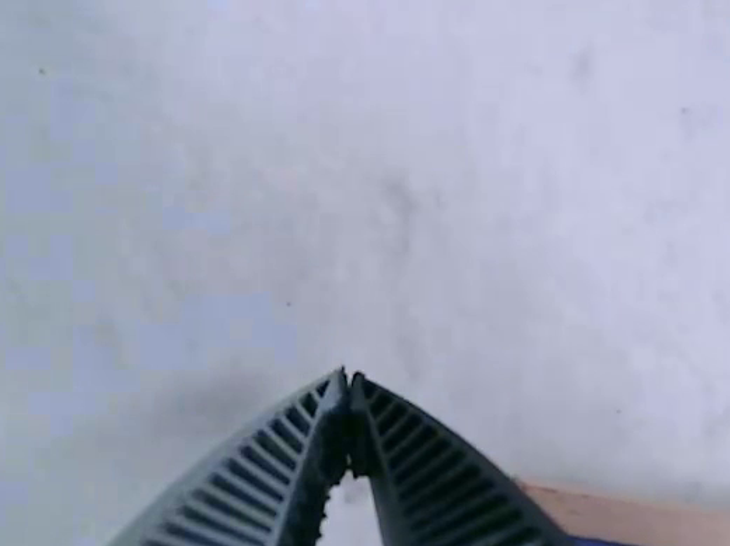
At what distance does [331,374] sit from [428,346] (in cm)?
2.3

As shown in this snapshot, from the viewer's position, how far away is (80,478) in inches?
5.08

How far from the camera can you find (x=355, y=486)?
0.438ft

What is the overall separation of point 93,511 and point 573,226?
11.7 cm

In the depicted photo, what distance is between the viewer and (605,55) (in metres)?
0.142

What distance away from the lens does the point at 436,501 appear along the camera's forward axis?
0.093 meters

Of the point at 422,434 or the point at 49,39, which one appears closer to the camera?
the point at 422,434

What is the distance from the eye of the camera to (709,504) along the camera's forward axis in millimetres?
143

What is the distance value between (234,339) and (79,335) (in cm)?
3.0

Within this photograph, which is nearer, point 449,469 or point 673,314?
point 449,469

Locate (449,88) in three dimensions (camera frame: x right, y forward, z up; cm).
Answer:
(1.8, 13.7, 4.0)

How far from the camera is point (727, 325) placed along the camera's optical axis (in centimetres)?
14.5

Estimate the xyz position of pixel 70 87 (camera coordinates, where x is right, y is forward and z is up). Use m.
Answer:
(-0.058, 0.128, 0.037)

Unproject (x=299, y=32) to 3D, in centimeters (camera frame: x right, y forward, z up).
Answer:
(-1.4, 13.2, 5.0)

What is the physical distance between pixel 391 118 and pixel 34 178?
0.073 m

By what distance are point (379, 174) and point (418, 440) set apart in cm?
5.7

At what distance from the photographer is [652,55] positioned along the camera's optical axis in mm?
144

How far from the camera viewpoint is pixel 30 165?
0.127 m

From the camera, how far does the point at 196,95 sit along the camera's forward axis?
13.0 cm

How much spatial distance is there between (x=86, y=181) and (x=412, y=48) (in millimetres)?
72

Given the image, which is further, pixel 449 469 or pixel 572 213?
pixel 572 213
